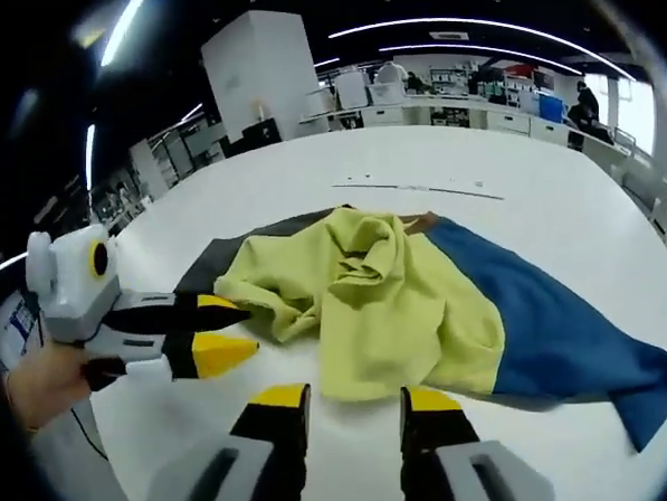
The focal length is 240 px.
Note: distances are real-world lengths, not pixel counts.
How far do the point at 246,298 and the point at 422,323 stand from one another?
0.143 m

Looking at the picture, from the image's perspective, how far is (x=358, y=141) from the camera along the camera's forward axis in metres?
0.702

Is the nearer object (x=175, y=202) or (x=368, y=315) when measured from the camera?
(x=368, y=315)

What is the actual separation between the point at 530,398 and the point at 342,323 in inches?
5.88

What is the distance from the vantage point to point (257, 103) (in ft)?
6.963

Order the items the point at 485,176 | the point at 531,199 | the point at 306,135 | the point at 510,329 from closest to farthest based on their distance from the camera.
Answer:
the point at 510,329, the point at 531,199, the point at 485,176, the point at 306,135

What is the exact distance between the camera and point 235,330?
207 millimetres

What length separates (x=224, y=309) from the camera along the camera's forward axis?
0.167 m

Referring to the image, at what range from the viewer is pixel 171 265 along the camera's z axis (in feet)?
1.221

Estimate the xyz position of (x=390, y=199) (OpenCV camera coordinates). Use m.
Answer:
(0.084, -0.077, 0.340)

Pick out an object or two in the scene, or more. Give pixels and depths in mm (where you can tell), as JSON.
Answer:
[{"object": "blue sleeve", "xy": [553, 336]}, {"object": "dark grey sleeve", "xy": [222, 262], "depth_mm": 286}]

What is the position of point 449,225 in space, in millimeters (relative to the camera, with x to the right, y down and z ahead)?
(135, -32, 252)

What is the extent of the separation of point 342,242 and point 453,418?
0.525 ft

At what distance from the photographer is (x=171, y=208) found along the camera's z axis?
79.3cm

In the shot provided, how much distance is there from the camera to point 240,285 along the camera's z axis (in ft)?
0.677

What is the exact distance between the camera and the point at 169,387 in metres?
0.168

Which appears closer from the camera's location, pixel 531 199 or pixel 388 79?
pixel 531 199

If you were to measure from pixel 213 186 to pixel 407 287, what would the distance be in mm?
839
